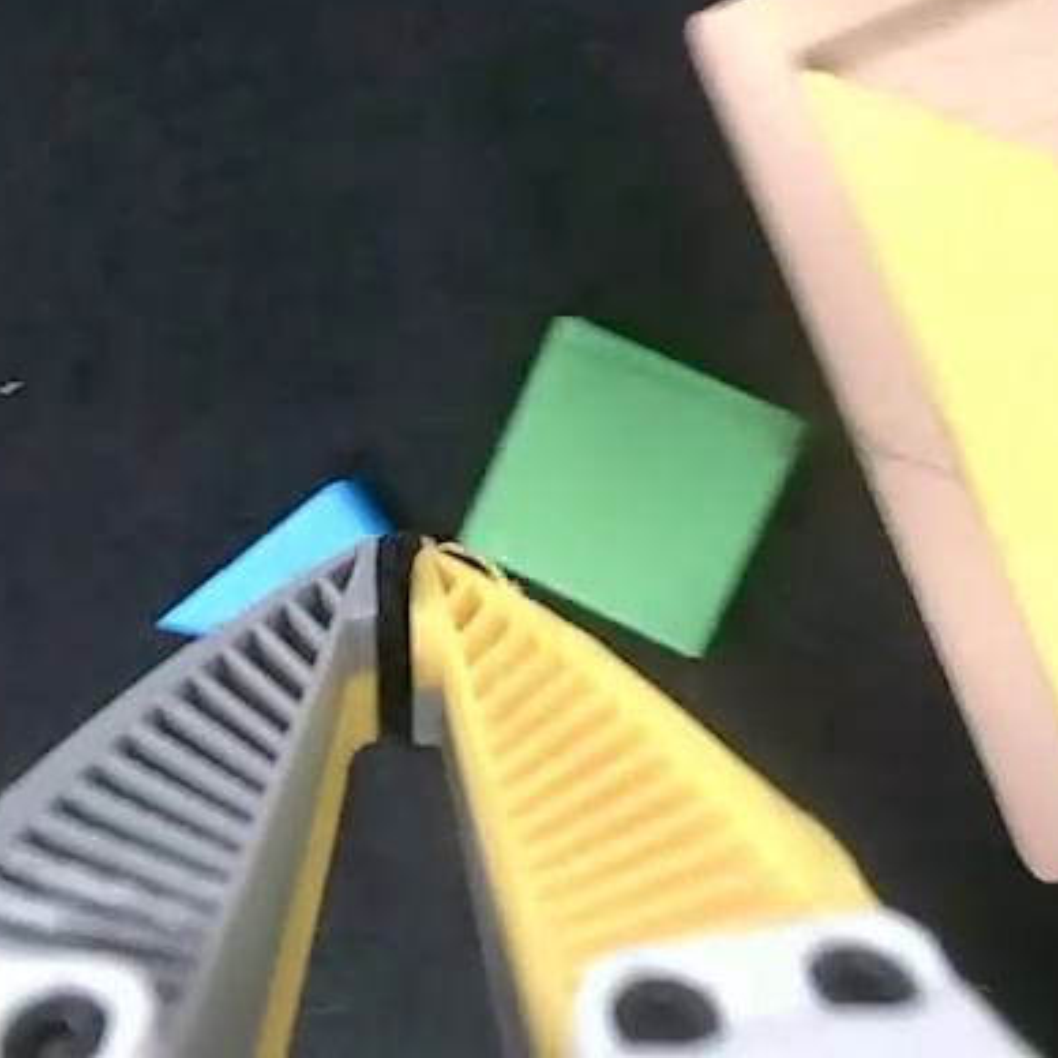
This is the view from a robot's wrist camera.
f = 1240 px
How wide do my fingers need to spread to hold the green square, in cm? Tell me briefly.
Close to 3.6 cm.
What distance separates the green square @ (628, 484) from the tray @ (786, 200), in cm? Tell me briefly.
They're about 4.3 cm apart.
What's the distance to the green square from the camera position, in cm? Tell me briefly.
Somewhere near 16.5 cm.
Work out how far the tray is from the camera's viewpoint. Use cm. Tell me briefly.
Maybe 16.4 cm.
